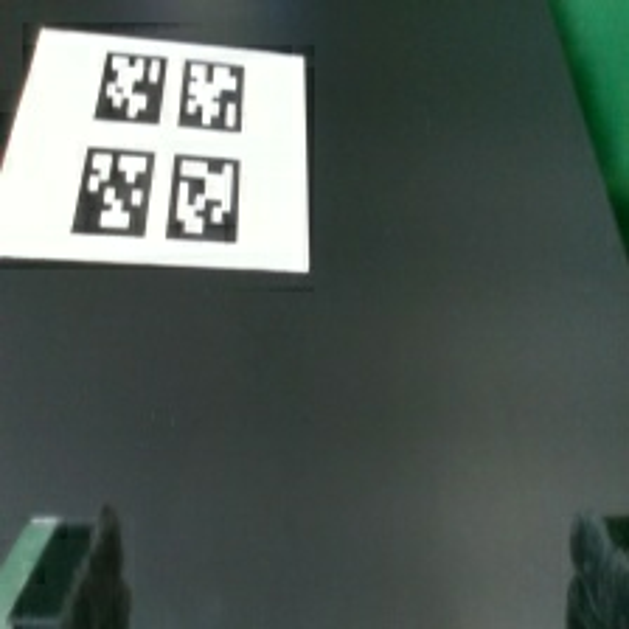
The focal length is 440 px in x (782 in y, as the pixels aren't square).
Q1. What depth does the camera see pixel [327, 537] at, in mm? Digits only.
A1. 248

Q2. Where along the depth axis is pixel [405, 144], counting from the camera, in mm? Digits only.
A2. 362

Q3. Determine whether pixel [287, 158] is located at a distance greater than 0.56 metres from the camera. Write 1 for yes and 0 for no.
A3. 0

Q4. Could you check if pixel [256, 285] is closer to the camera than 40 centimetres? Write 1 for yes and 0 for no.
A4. 1

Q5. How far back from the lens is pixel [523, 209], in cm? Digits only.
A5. 35.2

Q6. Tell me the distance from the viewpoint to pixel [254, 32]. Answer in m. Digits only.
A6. 0.388

